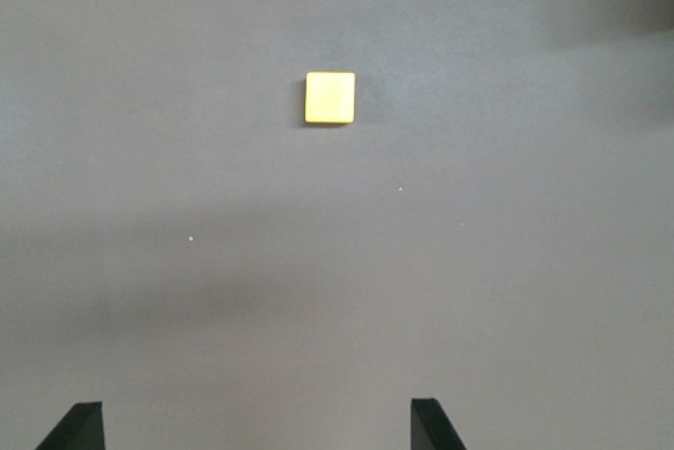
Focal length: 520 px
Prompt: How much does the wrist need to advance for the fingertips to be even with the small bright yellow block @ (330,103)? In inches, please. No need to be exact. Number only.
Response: 15

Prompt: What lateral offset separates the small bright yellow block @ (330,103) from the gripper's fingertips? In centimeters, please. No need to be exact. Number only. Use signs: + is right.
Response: +5

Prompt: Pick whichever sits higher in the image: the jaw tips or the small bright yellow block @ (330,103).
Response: the small bright yellow block @ (330,103)

